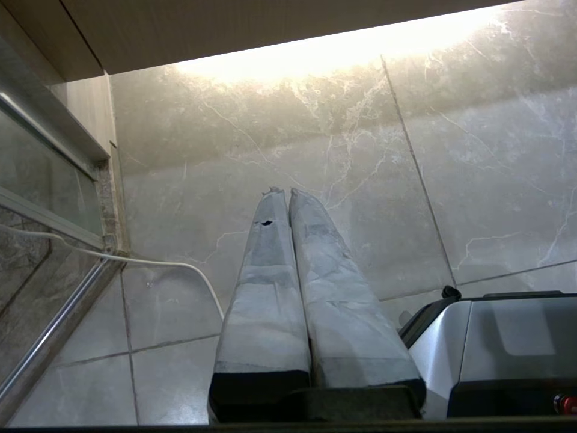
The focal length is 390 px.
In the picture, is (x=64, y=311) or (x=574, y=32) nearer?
(x=64, y=311)

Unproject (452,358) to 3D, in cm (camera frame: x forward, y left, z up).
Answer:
(43.3, -17.2, -15.1)

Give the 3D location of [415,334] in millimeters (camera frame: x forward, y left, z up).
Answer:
(443, -137, -130)

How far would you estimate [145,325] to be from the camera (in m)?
0.617

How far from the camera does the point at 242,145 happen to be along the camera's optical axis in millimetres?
711

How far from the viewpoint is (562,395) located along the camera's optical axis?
436mm

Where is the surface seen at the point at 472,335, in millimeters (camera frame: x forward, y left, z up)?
(439, -196, -128)

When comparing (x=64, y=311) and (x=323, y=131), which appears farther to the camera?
(x=323, y=131)

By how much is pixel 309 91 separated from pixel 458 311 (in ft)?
1.574

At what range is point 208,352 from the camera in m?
0.616

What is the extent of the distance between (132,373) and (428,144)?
0.646 m

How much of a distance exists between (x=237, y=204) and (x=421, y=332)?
369 mm

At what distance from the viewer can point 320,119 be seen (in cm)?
73.8

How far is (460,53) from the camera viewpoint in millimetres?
797

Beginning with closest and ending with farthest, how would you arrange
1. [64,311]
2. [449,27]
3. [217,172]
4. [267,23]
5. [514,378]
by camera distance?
[514,378] → [267,23] → [64,311] → [217,172] → [449,27]

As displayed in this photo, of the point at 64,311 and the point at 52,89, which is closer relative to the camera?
the point at 52,89

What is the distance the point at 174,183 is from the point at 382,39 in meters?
0.492

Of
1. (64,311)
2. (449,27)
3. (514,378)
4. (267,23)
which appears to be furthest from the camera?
(449,27)

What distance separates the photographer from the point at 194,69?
737mm

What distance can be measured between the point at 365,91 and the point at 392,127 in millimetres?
86

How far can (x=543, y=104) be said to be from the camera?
788 mm

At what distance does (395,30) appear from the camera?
2.551 ft

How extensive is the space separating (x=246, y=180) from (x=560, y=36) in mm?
685
